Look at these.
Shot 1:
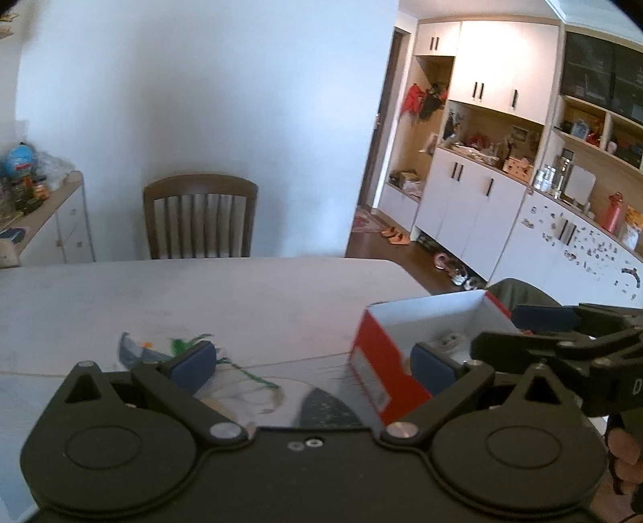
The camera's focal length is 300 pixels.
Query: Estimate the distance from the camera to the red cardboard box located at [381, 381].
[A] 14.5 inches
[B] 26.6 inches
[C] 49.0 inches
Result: [A] 14.5 inches
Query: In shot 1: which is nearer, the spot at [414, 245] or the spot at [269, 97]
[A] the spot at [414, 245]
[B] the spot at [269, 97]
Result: [B] the spot at [269, 97]
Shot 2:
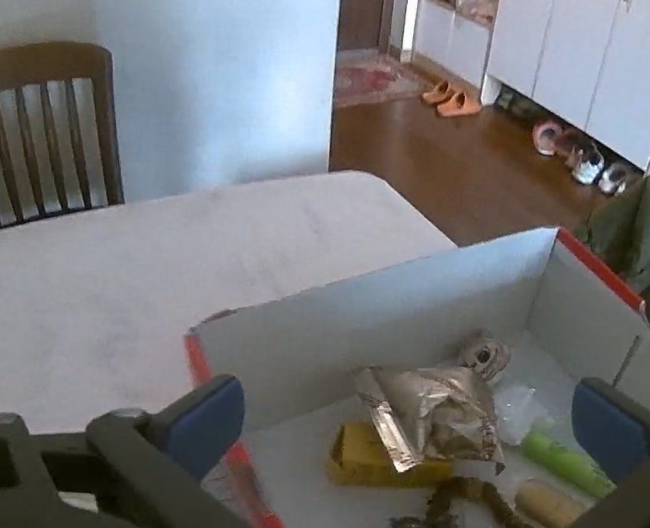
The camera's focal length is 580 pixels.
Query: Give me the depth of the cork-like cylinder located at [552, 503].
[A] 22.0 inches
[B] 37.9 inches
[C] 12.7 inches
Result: [C] 12.7 inches
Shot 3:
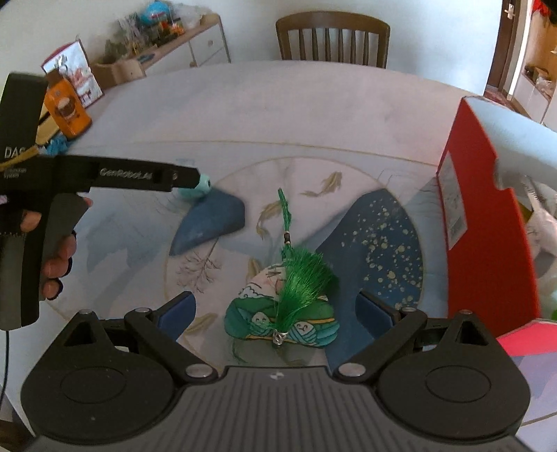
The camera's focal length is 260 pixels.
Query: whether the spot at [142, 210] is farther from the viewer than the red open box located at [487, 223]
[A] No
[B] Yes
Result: [B] Yes
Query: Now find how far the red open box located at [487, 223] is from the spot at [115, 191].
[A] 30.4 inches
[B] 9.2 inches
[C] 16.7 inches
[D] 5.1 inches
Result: [C] 16.7 inches
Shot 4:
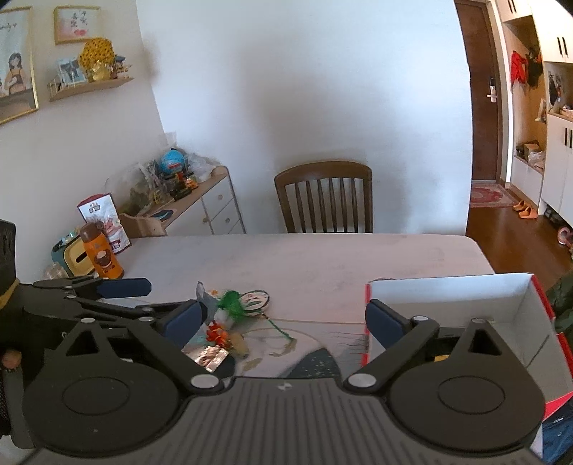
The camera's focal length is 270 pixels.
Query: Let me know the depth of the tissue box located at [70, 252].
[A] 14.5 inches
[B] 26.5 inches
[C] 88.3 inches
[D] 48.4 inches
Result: [B] 26.5 inches
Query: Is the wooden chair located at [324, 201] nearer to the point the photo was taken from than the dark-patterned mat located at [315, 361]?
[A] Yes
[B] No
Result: [B] No
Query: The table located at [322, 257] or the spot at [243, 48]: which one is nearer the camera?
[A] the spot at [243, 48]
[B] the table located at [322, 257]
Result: [B] the table located at [322, 257]
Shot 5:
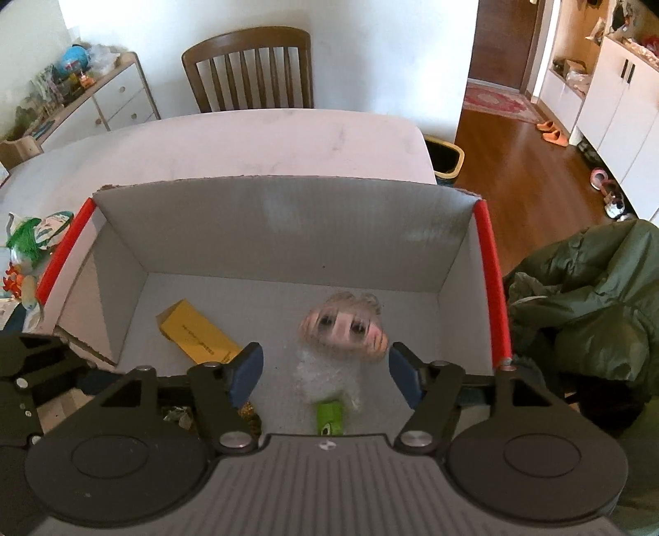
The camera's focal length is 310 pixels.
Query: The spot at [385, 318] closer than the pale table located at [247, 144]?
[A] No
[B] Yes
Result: [B] Yes
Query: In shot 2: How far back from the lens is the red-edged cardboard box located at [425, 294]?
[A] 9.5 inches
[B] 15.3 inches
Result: [B] 15.3 inches
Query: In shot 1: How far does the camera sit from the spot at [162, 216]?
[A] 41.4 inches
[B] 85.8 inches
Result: [A] 41.4 inches
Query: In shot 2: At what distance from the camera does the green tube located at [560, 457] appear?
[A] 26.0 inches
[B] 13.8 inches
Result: [B] 13.8 inches
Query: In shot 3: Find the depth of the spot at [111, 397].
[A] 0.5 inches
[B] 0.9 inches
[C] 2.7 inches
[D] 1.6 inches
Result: [D] 1.6 inches
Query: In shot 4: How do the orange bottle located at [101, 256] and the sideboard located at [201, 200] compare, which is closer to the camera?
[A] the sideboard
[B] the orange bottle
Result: [B] the orange bottle
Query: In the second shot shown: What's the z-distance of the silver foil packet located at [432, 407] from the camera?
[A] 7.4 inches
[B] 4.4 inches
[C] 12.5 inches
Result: [C] 12.5 inches
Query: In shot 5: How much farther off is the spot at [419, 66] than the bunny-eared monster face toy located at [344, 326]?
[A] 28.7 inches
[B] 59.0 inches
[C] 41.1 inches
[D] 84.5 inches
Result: [A] 28.7 inches
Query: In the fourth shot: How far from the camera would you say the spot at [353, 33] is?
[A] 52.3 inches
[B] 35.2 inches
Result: [B] 35.2 inches
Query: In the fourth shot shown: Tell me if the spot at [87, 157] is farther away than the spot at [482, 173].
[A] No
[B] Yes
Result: [A] No
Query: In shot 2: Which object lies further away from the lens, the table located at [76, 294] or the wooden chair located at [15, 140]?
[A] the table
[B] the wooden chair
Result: [B] the wooden chair
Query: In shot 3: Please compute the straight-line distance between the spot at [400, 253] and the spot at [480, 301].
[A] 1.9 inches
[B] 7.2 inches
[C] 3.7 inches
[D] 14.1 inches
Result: [C] 3.7 inches
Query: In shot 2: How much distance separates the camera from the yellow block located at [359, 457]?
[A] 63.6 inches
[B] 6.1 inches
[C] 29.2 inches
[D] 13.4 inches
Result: [D] 13.4 inches
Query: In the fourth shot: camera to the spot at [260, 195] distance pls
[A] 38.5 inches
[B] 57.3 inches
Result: [B] 57.3 inches
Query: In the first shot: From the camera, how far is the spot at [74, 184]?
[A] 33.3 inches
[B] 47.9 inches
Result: [A] 33.3 inches
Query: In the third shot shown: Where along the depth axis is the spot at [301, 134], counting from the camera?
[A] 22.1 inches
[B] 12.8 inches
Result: [B] 12.8 inches
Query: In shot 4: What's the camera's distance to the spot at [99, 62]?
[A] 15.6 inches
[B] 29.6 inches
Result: [B] 29.6 inches
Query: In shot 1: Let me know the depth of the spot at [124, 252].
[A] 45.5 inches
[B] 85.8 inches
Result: [A] 45.5 inches
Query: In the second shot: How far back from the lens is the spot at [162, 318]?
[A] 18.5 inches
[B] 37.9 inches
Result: [A] 18.5 inches
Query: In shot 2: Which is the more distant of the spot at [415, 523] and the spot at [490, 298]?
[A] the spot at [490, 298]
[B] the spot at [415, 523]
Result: [A] the spot at [490, 298]
